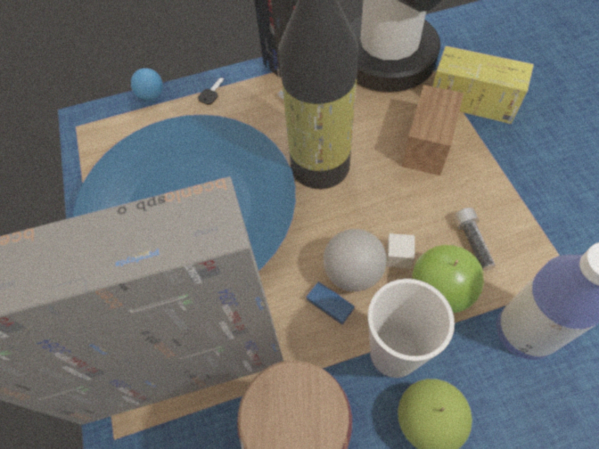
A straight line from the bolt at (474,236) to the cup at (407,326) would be 13.5 cm long.
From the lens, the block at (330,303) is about 51.8 cm away.
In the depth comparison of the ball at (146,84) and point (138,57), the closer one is the ball at (146,84).
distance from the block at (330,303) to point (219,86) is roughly 36.9 cm
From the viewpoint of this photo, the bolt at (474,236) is 54.2 cm away.
